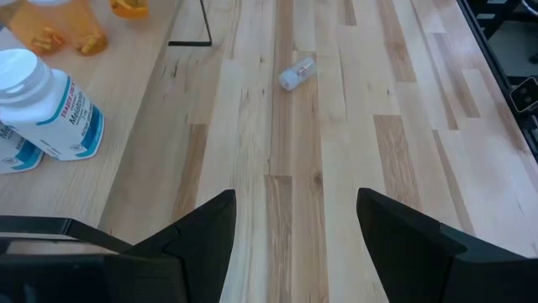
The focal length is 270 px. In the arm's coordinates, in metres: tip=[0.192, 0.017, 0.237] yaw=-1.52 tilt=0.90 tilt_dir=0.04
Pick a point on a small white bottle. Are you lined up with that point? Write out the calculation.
Small white bottle: at (294, 76)
Going straight down, the gripper lands at: (279, 281)
Error right in the picture ≈ 0.031 m
Error up in the picture ≈ 0.311 m
Picture right, in the arm's axes = (cos(yaw), sin(yaw)) = (cos(-1.52), sin(-1.52)) = (0.051, -0.999)
Picture up, in the arm's axes = (-sin(yaw), cos(yaw)) = (0.999, 0.051)
Move = error right × picture right + error up × picture up = 0.031 × (0.051, -0.999) + 0.311 × (0.999, 0.051) = (0.312, -0.015) m
New position = tip + move = (0.192, 0.017) + (0.312, -0.015) = (0.504, 0.002) m
Distance to move = √(0.312² + (-0.015)²) = 0.312 m
Lined up (within 0.02 m)? 0.312 ≥ 0.02, so no
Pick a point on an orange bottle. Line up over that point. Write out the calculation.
Orange bottle: at (32, 29)
Going straight down, the gripper lands at: (279, 281)
Error right in the picture ≈ -0.255 m
Error up in the picture ≈ 0.214 m
Picture right, in the arm's axes = (cos(yaw), sin(yaw)) = (cos(-1.52), sin(-1.52)) = (0.051, -0.999)
Picture up, in the arm's axes = (-sin(yaw), cos(yaw)) = (0.999, 0.051)
Move = error right × picture right + error up × picture up = -0.255 × (0.051, -0.999) + 0.214 × (0.999, 0.051) = (0.201, 0.266) m
New position = tip + move = (0.192, 0.017) + (0.201, 0.266) = (0.393, 0.283) m
Distance to move = √(0.201² + 0.266²) = 0.333 m
Lined up before the move (within 0.02 m)? 0.333 ≥ 0.02, so no
